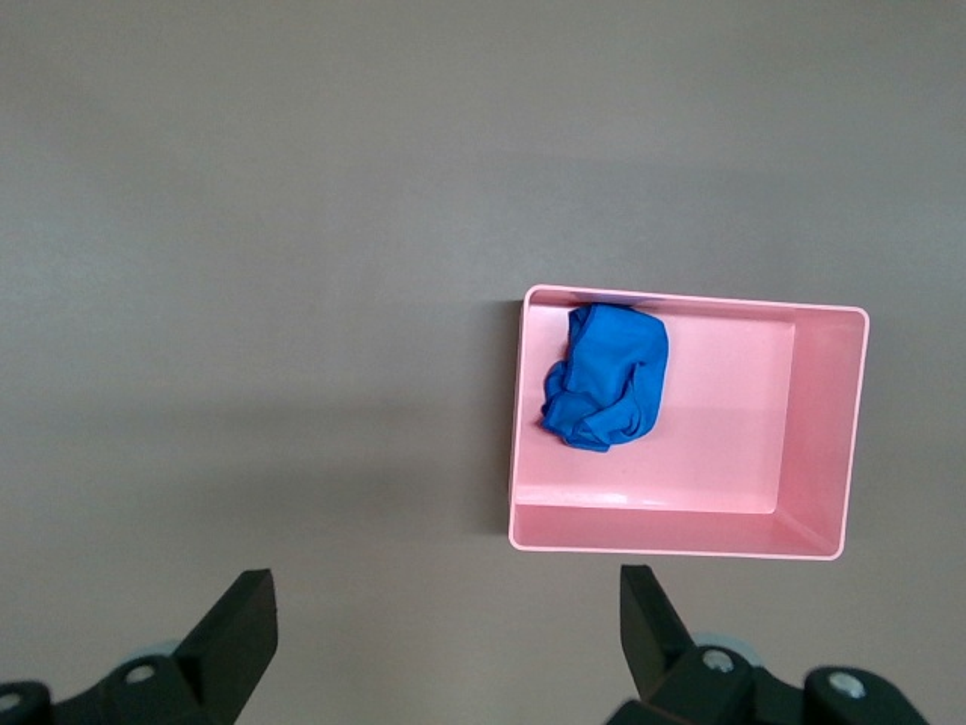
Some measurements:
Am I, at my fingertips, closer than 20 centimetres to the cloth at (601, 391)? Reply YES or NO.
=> NO
